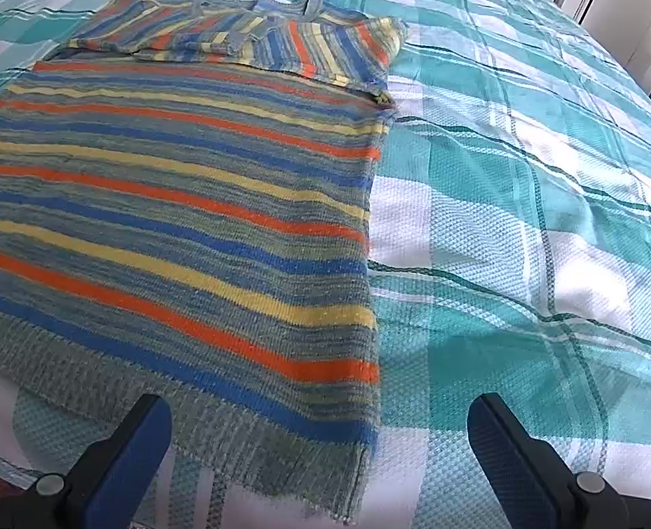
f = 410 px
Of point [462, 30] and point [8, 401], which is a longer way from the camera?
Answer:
Point [462, 30]
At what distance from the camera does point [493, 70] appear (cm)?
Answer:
About 39.8 cm
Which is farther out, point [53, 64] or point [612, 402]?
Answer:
Point [53, 64]
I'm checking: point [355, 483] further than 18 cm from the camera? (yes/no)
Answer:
No
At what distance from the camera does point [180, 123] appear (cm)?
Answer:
About 25.5 cm
